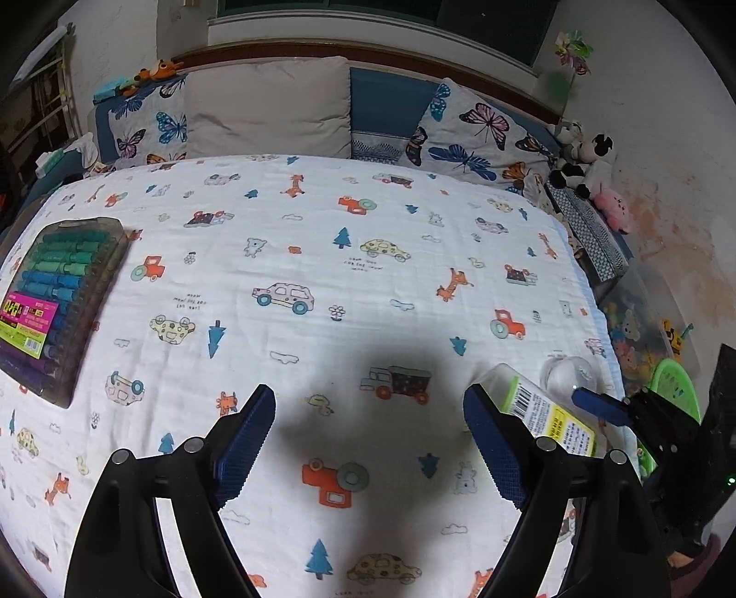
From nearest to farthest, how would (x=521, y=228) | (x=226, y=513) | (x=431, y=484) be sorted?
(x=226, y=513), (x=431, y=484), (x=521, y=228)

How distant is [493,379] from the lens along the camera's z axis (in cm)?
17.3

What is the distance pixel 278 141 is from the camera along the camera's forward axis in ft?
2.498

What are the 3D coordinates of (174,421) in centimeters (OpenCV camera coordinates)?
(-14.4, 8.1, 16.4)

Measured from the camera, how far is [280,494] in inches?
6.09

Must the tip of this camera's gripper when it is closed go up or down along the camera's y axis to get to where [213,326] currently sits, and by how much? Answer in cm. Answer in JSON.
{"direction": "up", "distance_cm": 2.3}

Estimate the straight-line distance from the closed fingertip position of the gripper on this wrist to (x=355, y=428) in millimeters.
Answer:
75

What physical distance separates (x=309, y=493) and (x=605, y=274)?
106.6cm

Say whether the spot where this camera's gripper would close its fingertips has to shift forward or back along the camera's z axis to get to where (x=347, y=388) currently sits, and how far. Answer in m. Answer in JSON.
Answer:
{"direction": "forward", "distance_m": 0.073}

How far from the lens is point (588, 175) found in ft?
2.625

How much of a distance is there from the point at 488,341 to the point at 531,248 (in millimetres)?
196

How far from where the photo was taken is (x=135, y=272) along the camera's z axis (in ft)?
0.727

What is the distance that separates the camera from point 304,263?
0.847 ft

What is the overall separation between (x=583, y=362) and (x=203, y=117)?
114.5cm

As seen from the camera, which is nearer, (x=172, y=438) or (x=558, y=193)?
(x=172, y=438)

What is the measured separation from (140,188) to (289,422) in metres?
0.397

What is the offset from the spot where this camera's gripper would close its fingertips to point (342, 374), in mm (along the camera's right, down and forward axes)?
(-18, 11, 78)

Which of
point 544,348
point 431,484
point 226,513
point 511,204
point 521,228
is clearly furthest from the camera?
point 511,204

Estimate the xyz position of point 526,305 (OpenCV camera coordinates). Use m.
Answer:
(0.181, -0.009, 0.285)

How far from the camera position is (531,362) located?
0.801 feet

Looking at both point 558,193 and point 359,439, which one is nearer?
point 359,439

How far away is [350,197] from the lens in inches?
12.83

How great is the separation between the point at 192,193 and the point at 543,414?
43.3cm

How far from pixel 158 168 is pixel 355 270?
38.4 cm

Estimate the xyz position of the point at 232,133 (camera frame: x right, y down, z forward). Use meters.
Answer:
(-0.441, -0.587, 0.710)

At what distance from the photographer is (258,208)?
0.291 meters

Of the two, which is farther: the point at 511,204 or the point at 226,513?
the point at 511,204
